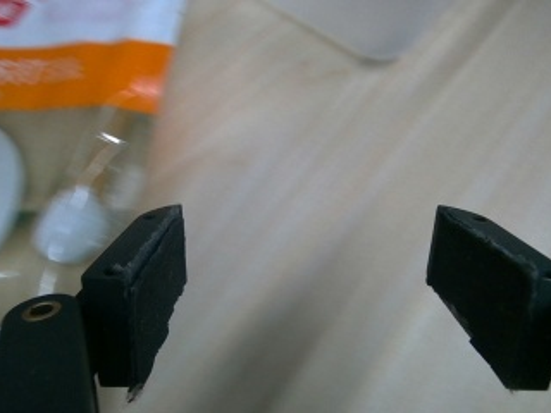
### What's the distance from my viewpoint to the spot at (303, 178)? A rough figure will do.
About 18 cm.

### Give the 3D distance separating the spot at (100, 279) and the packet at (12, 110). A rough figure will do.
About 14 cm.

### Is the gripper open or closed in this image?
The gripper is open, with its two fingers apart.

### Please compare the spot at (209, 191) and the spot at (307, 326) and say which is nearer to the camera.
The spot at (307, 326).

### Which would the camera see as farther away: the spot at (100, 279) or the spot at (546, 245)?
The spot at (546, 245).

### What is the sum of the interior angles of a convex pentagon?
The interior angles of a convex pentagon sum to 540 degrees.

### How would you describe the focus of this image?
The image is rather blurry, particularly in the background beyond the foreground.

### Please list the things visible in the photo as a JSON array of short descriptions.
["two black gripper fingers", "clear plastic packet with an orange and white top", "light wood-grain surface", "pale grey object with a rounded corner"]

